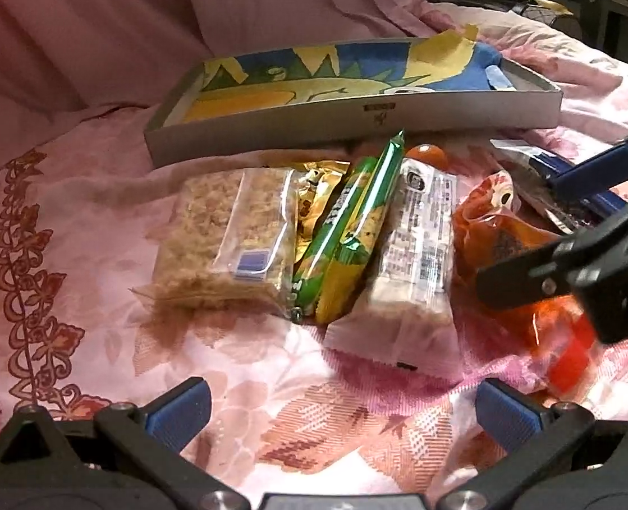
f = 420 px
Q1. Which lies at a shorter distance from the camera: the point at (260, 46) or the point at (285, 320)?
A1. the point at (285, 320)

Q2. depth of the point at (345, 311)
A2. roughly 19.0 centimetres

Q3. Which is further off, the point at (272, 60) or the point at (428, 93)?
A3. the point at (272, 60)

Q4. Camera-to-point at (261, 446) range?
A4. roughly 14.5 centimetres

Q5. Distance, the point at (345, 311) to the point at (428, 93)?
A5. roughly 20.0 centimetres

